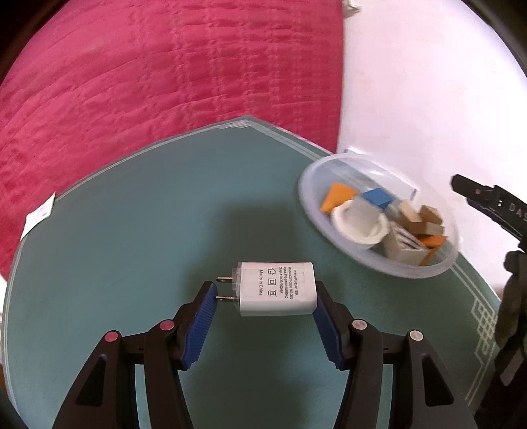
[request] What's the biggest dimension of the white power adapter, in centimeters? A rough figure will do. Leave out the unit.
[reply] 5
